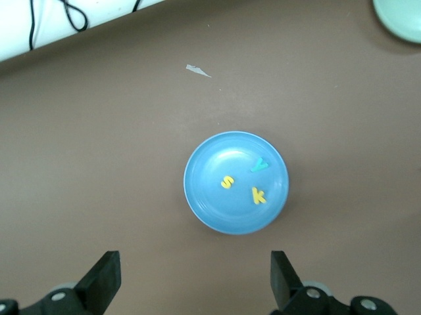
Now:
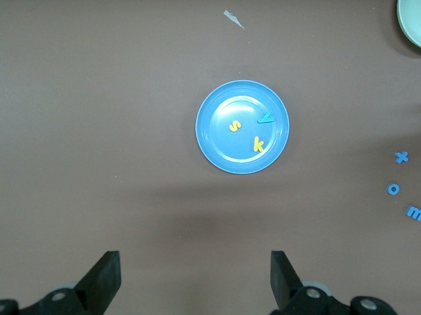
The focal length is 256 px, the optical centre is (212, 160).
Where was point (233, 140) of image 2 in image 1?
[228, 197]
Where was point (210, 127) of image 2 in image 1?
[200, 188]
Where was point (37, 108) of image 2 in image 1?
[31, 207]
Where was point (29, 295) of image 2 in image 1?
out of view
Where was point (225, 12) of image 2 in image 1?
[187, 67]
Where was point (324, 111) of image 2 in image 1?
[324, 141]
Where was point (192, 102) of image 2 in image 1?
[176, 166]
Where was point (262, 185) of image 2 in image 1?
[274, 238]
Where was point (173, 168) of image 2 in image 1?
[174, 240]
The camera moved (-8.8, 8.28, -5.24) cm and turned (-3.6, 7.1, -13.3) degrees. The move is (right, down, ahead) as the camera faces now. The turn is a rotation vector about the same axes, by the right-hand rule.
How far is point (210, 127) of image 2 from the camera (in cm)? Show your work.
Same point in image 1: (200, 188)
Lens distortion: small
Without the rotation = (200, 188) rotated by (3.6, -7.1, 13.3) degrees = (164, 165)
Parallax in x = 164 - 210 = -46 px
Pixels from centre = 164 - 212 = -48 px
Depth = (focal length · move right - pixels from centre · move ahead) / parallax = (256 · (-8.8) - (-48) · (-5.24)) / (-46) = (-2252.8 - 251.52) / (-46) = -2504.32 / (-46) = 54.4 cm
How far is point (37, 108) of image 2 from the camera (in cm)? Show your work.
Same point in image 1: (31, 207)
Lens distortion: small
Without the rotation = (31, 207) rotated by (3.6, -7.1, 13.3) degrees = (-25, 144)
Parallax in x = -25 - 37 = -62 px
Pixels from centre = -25 - 212 = -237 px
Depth = (focal length · move right - pixels from centre · move ahead) / parallax = (256 · (-8.8) - (-237) · (-5.24)) / (-62) = (-2252.8 - 1241.88) / (-62) = -3494.68 / (-62) = 56.4 cm
